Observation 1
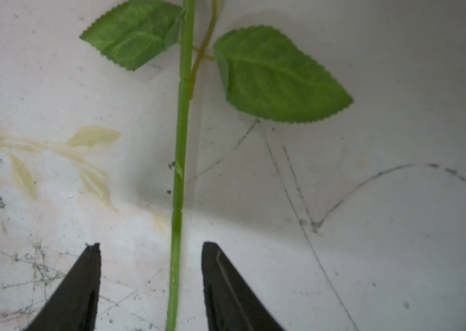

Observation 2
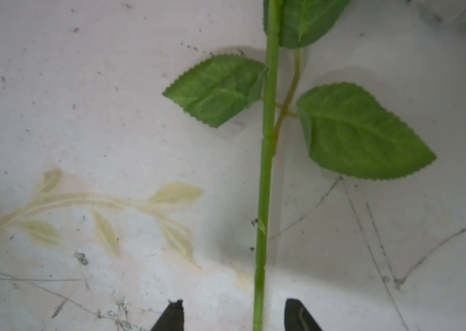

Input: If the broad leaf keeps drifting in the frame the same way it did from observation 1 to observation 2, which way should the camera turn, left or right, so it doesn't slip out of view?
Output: right
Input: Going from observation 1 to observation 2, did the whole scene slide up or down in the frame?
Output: down
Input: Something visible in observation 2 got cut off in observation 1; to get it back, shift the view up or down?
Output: up
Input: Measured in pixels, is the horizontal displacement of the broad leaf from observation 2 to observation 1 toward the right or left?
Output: left
